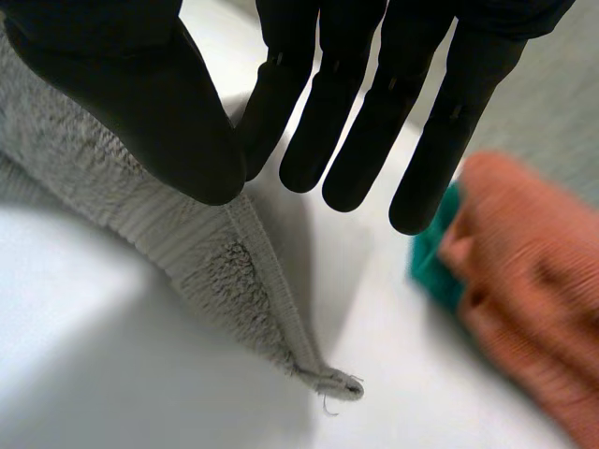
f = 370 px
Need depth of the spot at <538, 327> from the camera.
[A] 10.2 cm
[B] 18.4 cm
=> B
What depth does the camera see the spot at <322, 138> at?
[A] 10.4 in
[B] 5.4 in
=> B
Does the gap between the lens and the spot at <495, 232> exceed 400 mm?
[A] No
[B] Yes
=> A
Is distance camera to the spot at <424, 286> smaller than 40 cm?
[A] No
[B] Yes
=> B
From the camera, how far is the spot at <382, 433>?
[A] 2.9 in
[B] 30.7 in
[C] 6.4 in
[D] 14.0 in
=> C
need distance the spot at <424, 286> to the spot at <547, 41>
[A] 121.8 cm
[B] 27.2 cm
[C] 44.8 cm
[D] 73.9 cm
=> C
